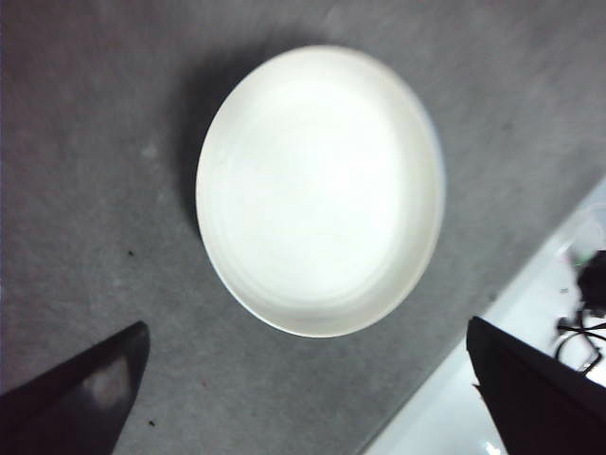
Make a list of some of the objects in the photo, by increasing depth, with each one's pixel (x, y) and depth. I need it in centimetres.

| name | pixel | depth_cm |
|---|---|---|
| white bowl | [320, 191] | 33.6 |
| black cable | [583, 331] | 46.2 |

